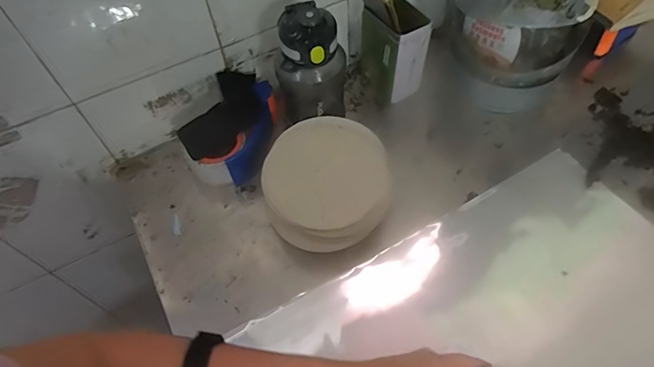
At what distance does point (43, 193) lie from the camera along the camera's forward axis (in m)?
0.629

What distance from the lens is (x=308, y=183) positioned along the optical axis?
20.81 inches

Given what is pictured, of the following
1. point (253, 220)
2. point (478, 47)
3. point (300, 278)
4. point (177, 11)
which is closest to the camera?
point (300, 278)

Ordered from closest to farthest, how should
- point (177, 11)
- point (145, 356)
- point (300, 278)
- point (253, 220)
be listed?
point (145, 356) → point (300, 278) → point (253, 220) → point (177, 11)

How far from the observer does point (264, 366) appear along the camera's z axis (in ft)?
1.207

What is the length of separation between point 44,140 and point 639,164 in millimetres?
802

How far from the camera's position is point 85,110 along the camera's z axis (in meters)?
0.578

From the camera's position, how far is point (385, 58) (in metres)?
0.643

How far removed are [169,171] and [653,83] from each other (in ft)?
2.482

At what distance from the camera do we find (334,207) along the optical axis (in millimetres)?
516

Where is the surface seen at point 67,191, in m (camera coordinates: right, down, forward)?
(-0.384, 0.012, 0.648)

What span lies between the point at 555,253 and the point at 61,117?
2.152 ft

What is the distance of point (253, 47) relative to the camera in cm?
62.5

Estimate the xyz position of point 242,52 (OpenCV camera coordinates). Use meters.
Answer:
(-0.119, -0.186, 0.622)

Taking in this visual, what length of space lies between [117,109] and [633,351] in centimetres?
71.7

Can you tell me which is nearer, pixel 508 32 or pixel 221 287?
pixel 221 287

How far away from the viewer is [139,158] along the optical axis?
2.138 ft

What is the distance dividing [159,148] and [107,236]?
0.216 meters

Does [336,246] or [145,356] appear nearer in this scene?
[145,356]

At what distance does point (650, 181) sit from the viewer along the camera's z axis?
0.591 metres

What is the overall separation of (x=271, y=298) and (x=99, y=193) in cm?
35.1

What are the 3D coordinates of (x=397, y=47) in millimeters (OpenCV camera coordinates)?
(97, -187, 599)

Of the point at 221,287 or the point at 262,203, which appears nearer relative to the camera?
the point at 221,287
